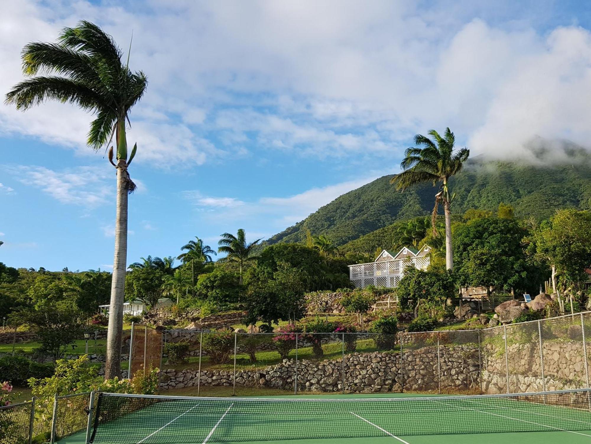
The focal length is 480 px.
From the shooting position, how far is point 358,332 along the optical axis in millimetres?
22453

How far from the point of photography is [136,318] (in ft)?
132

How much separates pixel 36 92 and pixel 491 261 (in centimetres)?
2354

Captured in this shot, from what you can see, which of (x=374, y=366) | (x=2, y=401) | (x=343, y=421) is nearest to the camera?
(x=2, y=401)

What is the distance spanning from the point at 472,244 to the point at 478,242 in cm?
49

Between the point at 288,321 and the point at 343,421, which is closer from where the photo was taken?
the point at 343,421

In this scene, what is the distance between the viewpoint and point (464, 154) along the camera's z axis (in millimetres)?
33312

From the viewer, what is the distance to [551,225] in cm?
2995

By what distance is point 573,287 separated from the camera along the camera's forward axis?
75.5ft

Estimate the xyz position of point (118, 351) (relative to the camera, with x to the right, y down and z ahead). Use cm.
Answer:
(-541, 396, 1481)

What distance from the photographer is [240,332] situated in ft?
88.2

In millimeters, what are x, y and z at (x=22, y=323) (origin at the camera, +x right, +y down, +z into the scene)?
(-19121, 7141, 33938)

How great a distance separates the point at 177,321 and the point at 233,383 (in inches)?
836

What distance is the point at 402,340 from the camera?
19.6 m

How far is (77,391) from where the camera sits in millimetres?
11422

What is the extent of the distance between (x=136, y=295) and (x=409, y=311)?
3063 cm

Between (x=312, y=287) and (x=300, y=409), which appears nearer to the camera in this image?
(x=300, y=409)

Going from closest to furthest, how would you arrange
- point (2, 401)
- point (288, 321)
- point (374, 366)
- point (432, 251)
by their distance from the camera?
point (2, 401)
point (374, 366)
point (288, 321)
point (432, 251)

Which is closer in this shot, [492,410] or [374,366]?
[492,410]

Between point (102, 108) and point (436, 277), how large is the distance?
19407mm

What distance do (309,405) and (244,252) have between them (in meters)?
37.8

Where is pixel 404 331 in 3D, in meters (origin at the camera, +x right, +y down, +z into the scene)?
(5.38, 5.44, 23.97)

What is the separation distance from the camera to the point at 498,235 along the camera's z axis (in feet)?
95.5
